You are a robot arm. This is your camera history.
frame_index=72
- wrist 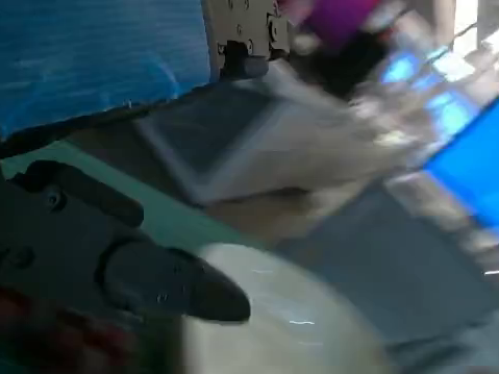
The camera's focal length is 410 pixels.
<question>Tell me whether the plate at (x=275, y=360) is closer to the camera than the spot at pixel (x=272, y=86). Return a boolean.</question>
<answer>True</answer>
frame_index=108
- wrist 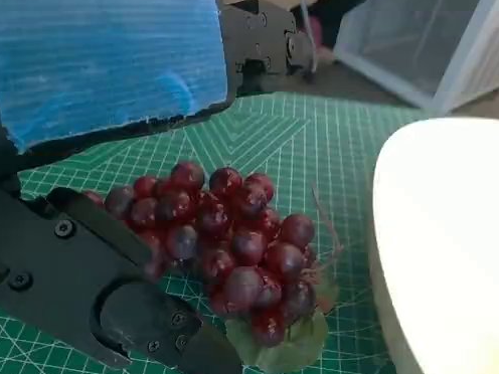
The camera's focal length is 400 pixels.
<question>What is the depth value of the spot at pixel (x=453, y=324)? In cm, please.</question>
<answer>22 centimetres.</answer>
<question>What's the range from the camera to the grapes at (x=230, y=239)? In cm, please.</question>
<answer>20 centimetres.</answer>
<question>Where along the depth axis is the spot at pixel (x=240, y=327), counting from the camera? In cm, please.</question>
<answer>21 centimetres.</answer>
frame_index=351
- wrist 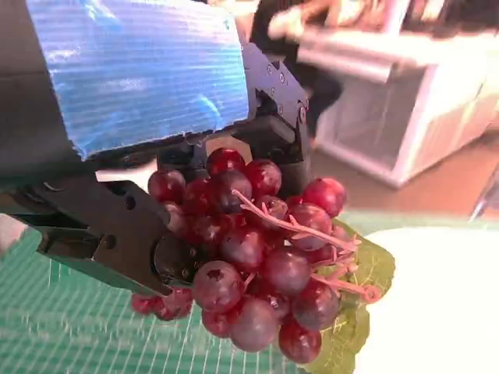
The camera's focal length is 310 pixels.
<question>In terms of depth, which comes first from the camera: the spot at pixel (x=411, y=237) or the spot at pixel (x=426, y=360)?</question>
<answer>The spot at pixel (x=426, y=360).</answer>
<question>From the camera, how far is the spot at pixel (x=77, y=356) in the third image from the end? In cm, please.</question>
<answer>22 centimetres.</answer>
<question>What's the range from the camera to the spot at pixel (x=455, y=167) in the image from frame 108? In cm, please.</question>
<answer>27 centimetres.</answer>
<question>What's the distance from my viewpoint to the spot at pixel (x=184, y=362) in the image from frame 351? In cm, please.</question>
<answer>22 centimetres.</answer>
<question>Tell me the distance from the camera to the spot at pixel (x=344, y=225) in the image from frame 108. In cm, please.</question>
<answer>28 centimetres.</answer>
